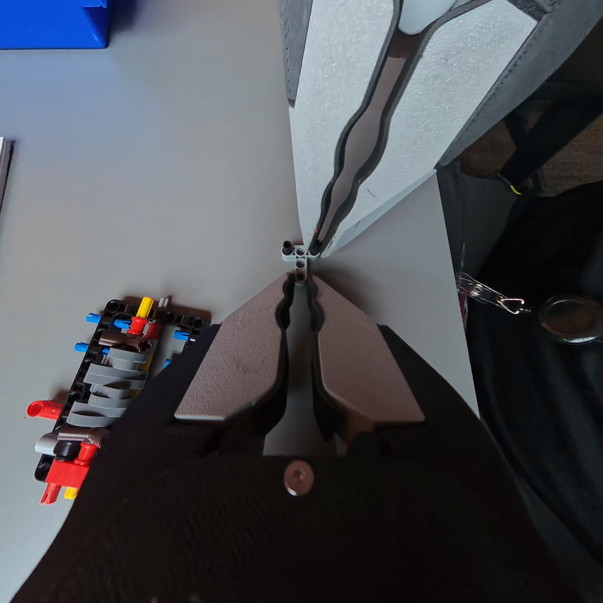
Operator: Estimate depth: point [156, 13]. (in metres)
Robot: Its depth is about 0.203 m.
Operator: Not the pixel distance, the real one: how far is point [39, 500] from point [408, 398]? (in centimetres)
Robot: roughly 17.9 cm
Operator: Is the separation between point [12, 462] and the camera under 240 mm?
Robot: Yes
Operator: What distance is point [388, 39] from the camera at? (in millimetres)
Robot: Point [388, 39] sits about 77 mm away.
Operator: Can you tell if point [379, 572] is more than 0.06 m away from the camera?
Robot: No
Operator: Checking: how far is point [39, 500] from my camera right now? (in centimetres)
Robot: About 12.2 cm from the camera.
